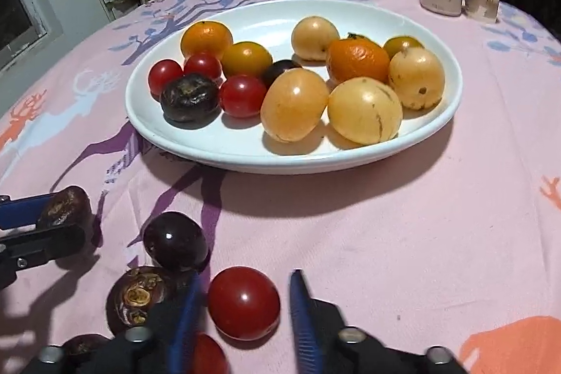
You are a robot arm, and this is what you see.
Answer up or down. In the frame, which way is the fruit plate located at x=232, y=144 from the tomato located at x=243, y=300? Up
Can you confirm whether the tomato located at x=243, y=300 is wider than 5 cm? Write 1 for yes and 0 for no. 0
If the gripper picked up the fruit plate located at x=232, y=144, would it bring it closer to the camera or farther from the camera to place it at the tomato located at x=243, y=300? Closer
